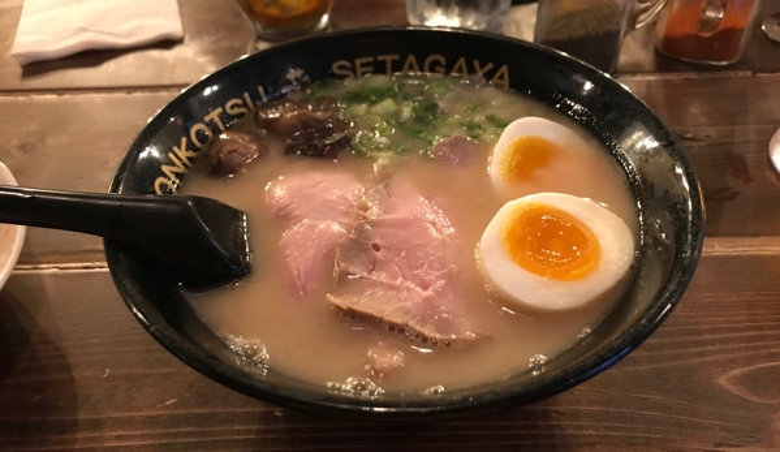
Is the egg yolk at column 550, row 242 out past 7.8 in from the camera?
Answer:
yep
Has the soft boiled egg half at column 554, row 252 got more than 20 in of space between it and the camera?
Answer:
nope
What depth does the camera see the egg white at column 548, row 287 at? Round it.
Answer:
11 in
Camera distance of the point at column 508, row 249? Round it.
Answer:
11 in
